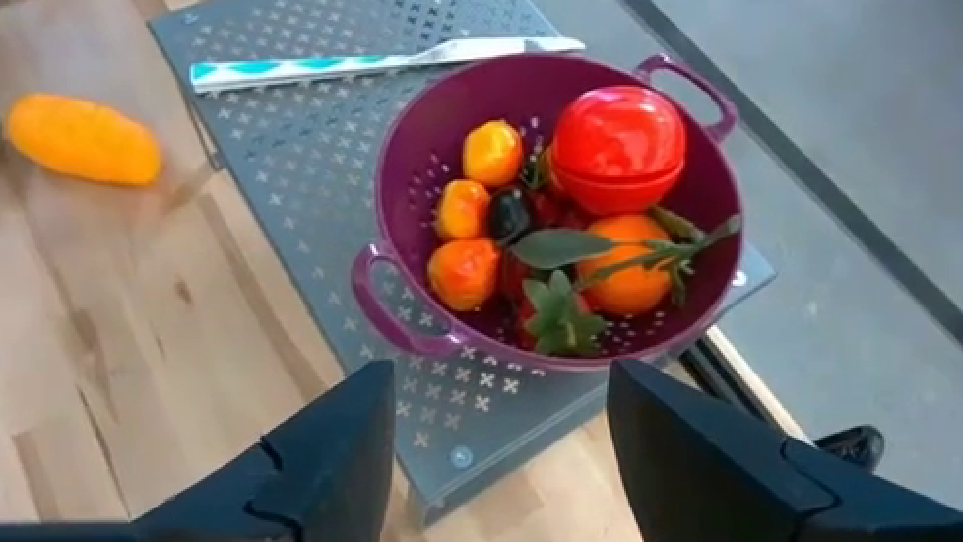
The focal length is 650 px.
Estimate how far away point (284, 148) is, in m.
0.344
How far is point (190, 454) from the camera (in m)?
0.399
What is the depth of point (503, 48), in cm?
38.6
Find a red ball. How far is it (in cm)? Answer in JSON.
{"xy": [623, 140], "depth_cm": 25.2}
